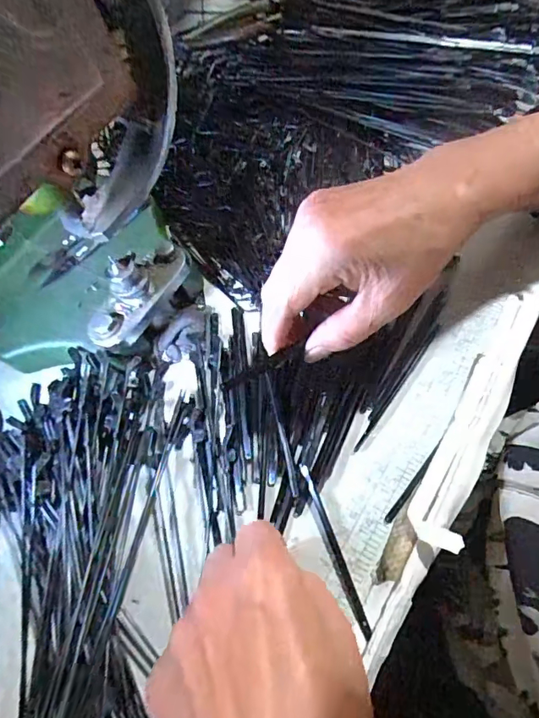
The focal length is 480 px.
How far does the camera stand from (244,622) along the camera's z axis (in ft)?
0.562

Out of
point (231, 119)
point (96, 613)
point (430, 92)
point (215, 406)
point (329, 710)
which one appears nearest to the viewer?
point (329, 710)

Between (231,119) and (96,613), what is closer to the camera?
(96,613)

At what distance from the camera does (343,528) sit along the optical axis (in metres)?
0.261

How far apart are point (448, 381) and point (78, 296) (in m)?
0.245

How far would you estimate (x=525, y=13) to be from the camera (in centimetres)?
38.0

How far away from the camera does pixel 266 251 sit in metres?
0.352

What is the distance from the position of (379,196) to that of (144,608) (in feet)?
0.800

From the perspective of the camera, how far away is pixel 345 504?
0.266 meters

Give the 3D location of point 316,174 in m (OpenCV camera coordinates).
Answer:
(0.042, -0.142, 0.374)

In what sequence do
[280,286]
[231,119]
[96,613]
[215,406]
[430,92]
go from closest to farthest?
[280,286], [96,613], [215,406], [430,92], [231,119]

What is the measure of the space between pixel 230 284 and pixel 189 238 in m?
0.054

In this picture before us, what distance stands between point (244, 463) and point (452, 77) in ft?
1.060

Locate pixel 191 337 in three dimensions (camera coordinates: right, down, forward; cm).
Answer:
(-4.6, -1.3, 33.1)

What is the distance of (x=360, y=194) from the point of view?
0.235m

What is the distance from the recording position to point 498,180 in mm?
228

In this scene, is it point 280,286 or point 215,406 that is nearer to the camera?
point 280,286

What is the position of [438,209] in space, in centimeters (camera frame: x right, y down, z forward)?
(8.4, -7.2, 22.5)

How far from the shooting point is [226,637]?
0.171m

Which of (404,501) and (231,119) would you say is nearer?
(404,501)

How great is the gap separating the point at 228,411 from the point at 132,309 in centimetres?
8.5

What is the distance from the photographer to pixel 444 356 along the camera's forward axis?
0.953 ft

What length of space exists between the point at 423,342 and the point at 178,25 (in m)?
0.413
